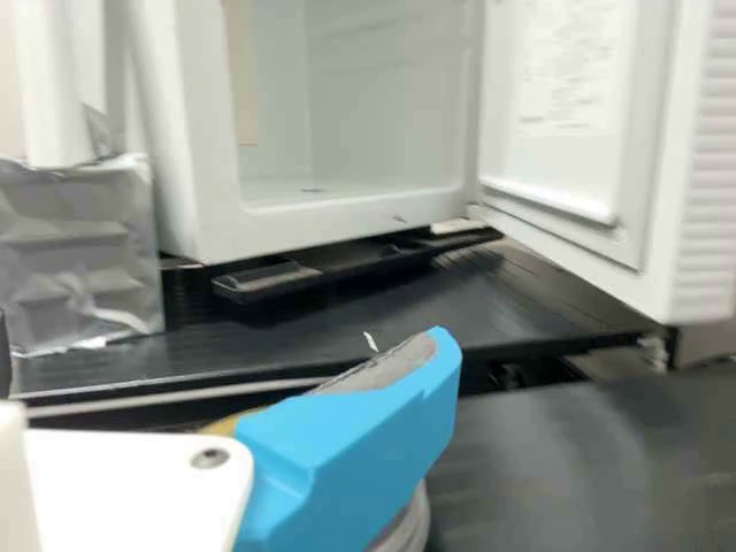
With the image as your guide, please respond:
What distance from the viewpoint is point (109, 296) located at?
325mm

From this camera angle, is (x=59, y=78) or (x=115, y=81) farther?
(x=115, y=81)

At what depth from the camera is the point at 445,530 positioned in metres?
0.169

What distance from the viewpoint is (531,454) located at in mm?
206

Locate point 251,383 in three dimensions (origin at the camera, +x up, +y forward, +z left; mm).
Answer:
(-62, 289, 70)

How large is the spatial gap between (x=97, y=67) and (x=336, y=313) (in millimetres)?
265

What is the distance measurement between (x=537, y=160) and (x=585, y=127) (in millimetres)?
76

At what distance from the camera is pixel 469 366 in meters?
0.313

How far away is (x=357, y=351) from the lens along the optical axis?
12.02 inches

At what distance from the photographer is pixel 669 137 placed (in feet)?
0.776

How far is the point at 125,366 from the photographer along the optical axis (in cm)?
29.9

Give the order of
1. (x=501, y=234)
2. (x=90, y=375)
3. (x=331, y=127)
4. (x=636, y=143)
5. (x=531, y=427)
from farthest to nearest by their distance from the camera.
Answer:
(x=331, y=127)
(x=501, y=234)
(x=90, y=375)
(x=636, y=143)
(x=531, y=427)

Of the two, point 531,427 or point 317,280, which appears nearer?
point 531,427

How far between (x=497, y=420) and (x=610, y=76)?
0.660 ft

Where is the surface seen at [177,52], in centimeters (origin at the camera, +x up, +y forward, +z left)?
(14.0, 31.8, 12.2)

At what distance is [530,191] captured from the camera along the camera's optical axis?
38.8 cm

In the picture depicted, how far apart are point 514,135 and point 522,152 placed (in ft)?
0.078

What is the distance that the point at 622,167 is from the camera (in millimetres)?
265

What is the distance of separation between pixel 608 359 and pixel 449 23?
14.30 inches

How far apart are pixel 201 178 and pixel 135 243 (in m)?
0.060

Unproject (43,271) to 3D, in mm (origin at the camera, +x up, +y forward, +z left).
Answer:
(2, 307, 200)

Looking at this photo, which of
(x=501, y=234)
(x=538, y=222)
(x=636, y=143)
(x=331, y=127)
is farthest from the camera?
(x=331, y=127)

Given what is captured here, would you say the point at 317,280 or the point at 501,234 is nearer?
the point at 317,280
